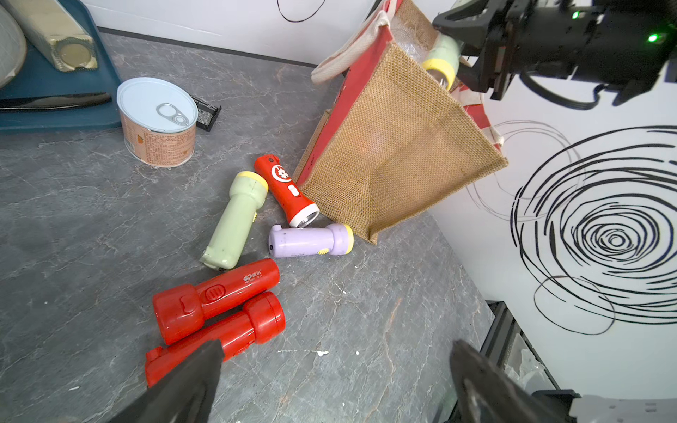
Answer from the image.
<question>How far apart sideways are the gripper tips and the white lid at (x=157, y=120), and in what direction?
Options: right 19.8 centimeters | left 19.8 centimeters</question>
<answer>left 19.8 centimeters</answer>
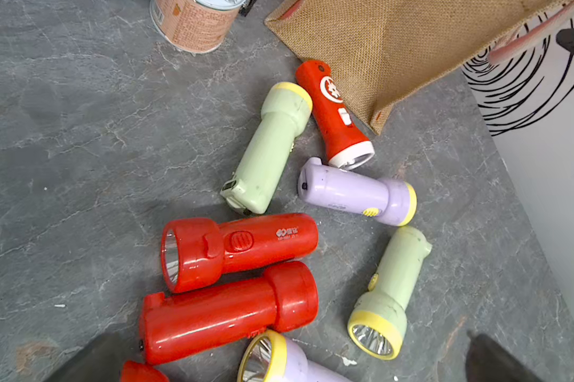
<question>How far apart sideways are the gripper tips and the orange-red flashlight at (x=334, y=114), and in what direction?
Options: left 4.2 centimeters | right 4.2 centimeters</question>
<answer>right 4.2 centimeters</answer>
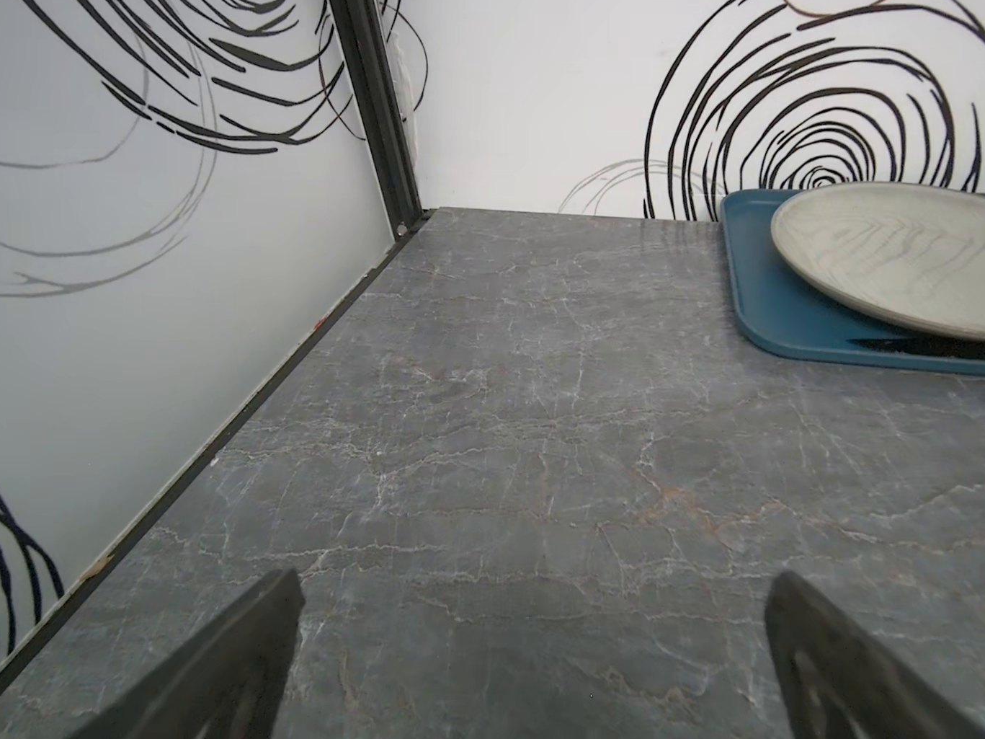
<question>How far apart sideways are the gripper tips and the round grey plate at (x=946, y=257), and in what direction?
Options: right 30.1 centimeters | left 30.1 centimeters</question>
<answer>right 30.1 centimeters</answer>
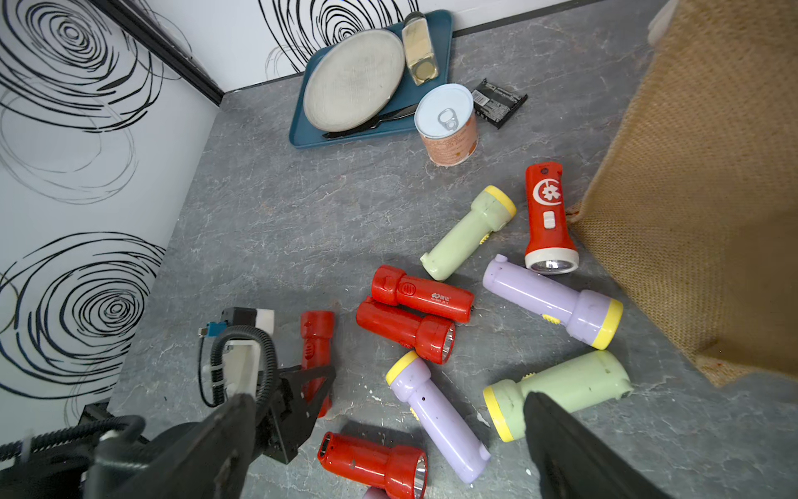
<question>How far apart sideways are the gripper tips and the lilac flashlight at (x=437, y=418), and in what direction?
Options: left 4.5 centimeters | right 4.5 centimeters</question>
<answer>right 4.5 centimeters</answer>
